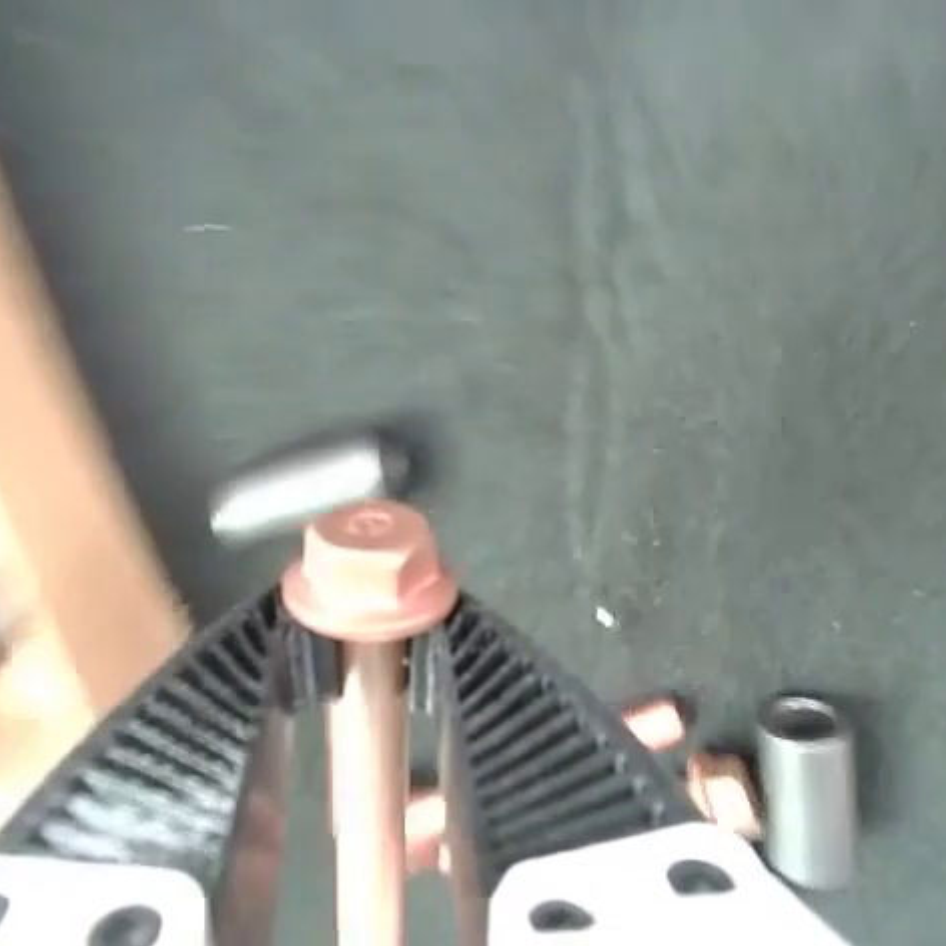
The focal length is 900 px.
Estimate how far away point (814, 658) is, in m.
0.19
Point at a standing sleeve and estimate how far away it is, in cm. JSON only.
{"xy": [808, 788], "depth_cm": 19.1}
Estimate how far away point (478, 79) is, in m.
0.16
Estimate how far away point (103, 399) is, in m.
0.21
